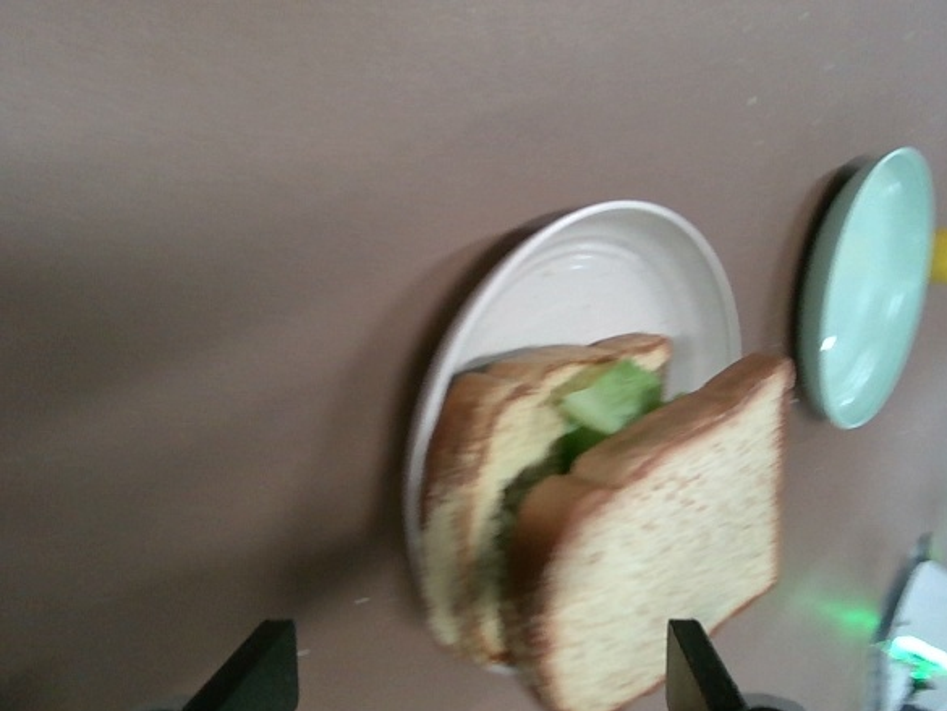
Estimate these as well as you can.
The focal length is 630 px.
left or right of the gripper, the pale green plate at 865,284? Answer in a sentence. To reach the pale green plate at 865,284, the hand has to go right.
Should you shift left or right to be lined up with the sandwich at 594,510? Tell me briefly. The sandwich at 594,510 lies to the gripper's right.
Say the depth of the sandwich at 594,510. In centimeters, please. Answer in a sentence. From where the picture was taken, the sandwich at 594,510 is about 18.8 centimetres away.
How deep is the pale green plate at 865,284 relative to the fingertips, in the gripper's pointing direction? In centimeters, please. Answer in a sentence. The pale green plate at 865,284 lies ahead of the gripper tips, along the gripper axis, by 32.4 centimetres.
